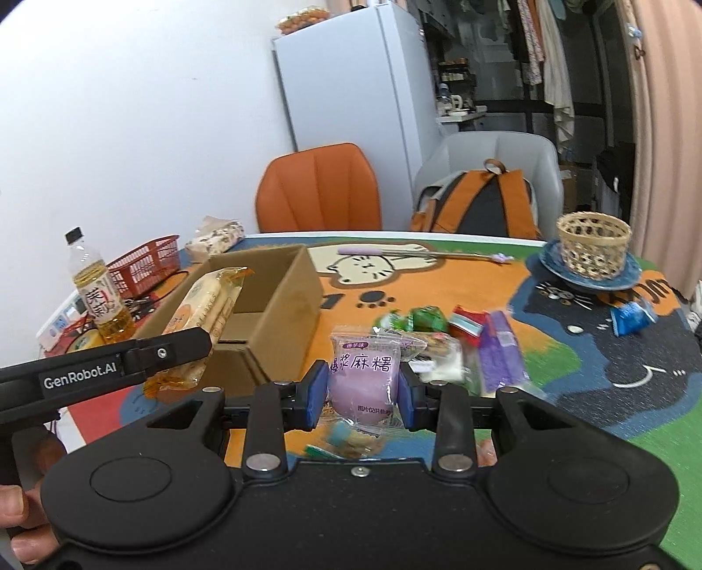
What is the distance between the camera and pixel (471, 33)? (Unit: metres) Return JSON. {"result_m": 2.507}
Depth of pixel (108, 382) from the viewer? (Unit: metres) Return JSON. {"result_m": 0.100}
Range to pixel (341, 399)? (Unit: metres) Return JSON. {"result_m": 0.125}
